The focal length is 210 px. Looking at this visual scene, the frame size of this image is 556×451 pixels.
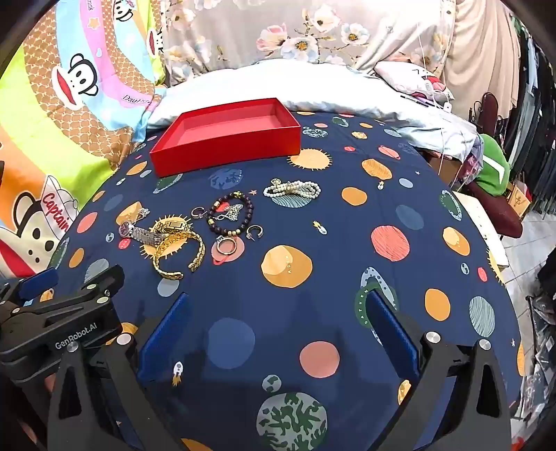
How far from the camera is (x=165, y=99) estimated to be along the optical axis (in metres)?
0.644

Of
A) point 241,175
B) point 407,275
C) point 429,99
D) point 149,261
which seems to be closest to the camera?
point 407,275

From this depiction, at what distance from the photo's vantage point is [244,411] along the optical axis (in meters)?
0.114

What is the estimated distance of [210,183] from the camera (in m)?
0.291

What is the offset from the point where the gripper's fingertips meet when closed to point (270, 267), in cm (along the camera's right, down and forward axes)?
(-0.9, -0.5, 6.8)

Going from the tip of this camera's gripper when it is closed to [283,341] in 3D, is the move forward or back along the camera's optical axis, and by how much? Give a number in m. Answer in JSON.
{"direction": "forward", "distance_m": 0.022}

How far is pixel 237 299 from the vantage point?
6.96 inches

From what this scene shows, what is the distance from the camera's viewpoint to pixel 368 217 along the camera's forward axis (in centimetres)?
23.7

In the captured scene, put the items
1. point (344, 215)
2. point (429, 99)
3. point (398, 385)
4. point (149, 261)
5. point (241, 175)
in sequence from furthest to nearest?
1. point (429, 99)
2. point (241, 175)
3. point (344, 215)
4. point (149, 261)
5. point (398, 385)

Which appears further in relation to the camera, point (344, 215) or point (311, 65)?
point (311, 65)

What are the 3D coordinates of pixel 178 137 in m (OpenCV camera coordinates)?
(-0.224, -0.213, 0.406)

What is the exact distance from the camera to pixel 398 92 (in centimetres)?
75.1

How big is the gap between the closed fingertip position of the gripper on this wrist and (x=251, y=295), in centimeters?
5.8

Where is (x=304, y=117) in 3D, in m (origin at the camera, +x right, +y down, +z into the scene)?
(0.061, -0.285, 0.471)

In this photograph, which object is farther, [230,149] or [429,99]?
[429,99]

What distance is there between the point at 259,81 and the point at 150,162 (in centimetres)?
62.6

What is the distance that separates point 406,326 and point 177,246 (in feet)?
0.723

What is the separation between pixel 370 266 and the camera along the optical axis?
0.629ft

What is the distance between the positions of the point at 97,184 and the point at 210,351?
0.431 metres

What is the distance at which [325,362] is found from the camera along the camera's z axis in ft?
0.453

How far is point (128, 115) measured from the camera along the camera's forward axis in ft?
1.430

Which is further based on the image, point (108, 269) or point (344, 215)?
point (344, 215)

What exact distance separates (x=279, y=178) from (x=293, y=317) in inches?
7.57

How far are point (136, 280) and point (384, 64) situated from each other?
140.8cm

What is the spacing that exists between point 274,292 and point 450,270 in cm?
19.5

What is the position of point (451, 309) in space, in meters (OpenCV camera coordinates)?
(0.169, 0.075, 0.151)

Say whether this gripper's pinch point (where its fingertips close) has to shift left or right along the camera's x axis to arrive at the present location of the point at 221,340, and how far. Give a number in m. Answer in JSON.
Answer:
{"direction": "left", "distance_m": 0.047}
